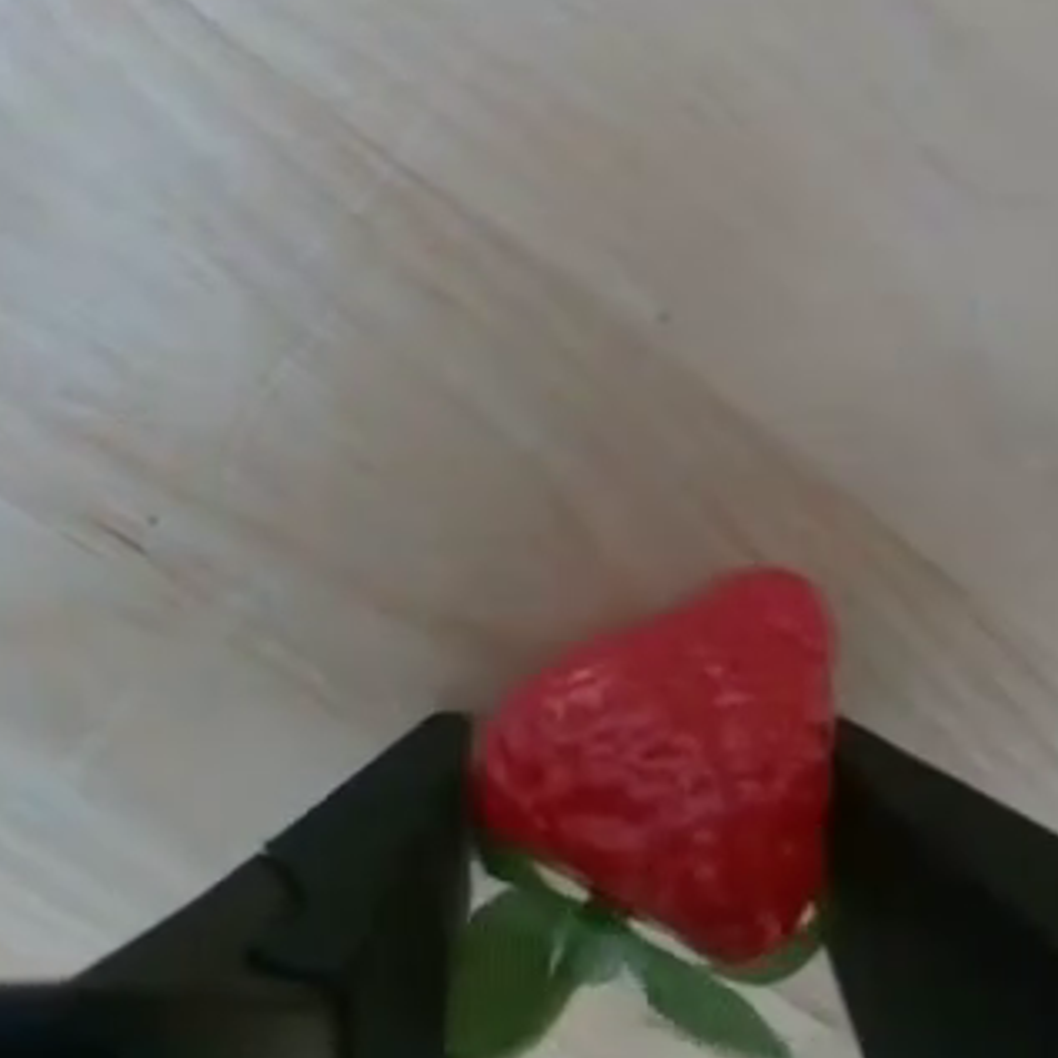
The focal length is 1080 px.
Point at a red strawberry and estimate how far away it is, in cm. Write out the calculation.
Pixel: (655, 752)
Opposite edges: (478, 765), (829, 765)
Span in the image = 829 - 478 = 351 px
Actual span ≈ 2.9 cm
Distance from the camera = focal length * actual span / span in the image = 1080 * 2.9 / 351 = 8.9 cm
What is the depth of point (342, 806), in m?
0.084
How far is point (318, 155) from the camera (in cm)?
9.1
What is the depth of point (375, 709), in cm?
10.6
